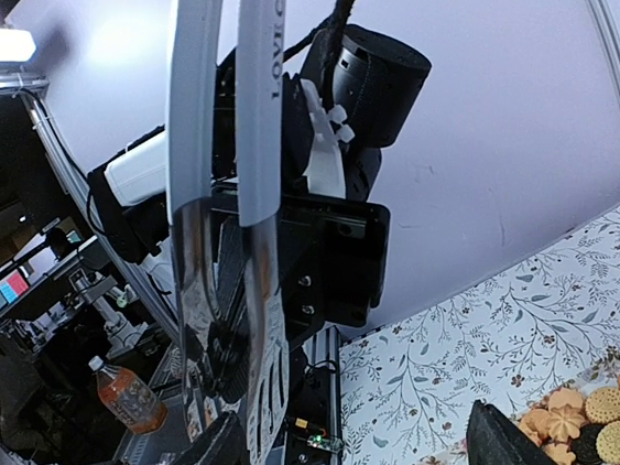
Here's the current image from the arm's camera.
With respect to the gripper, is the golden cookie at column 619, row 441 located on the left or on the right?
Right
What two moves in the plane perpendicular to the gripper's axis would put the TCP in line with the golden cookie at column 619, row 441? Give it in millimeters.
Right 251 millimeters, down 197 millimeters
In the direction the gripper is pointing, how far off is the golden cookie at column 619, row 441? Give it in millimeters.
86 millimeters
